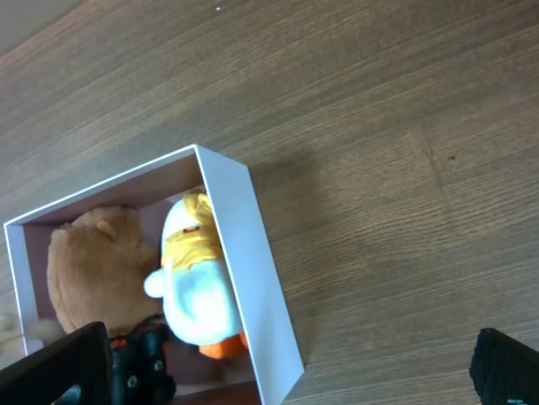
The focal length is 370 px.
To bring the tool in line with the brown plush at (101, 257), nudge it left.
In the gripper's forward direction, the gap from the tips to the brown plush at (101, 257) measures 18 centimetres.
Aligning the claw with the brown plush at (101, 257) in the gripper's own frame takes 16 centimetres left and 9 centimetres down.
